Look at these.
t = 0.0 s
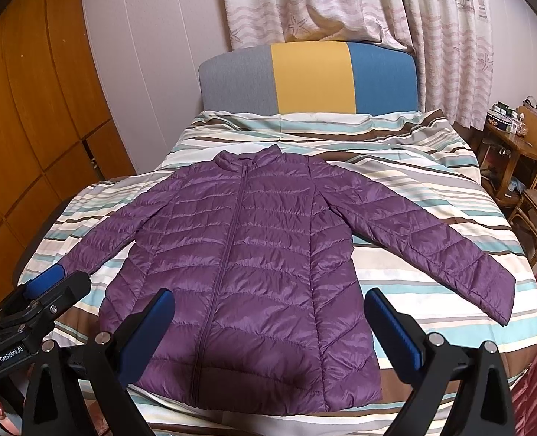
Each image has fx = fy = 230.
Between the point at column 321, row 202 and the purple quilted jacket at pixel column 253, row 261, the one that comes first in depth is the purple quilted jacket at pixel column 253, row 261.
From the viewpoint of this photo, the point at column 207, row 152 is 78.3 centimeters away.
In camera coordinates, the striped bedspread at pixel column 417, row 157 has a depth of 66.5 centimeters.
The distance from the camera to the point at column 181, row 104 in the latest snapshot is 134.6 centimeters.
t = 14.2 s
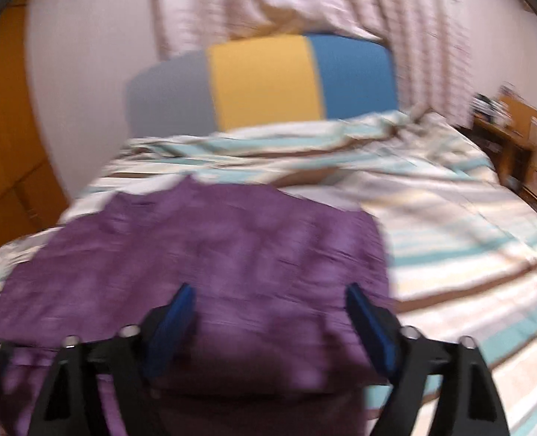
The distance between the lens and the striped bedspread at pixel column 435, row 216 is 22.5 centimeters.
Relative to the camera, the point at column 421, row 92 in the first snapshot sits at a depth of 90.9 centimeters.
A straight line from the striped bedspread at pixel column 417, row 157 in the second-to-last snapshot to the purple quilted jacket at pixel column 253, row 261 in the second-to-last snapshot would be 68.6 centimeters long.
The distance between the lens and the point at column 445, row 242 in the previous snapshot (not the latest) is 35.9 centimeters.
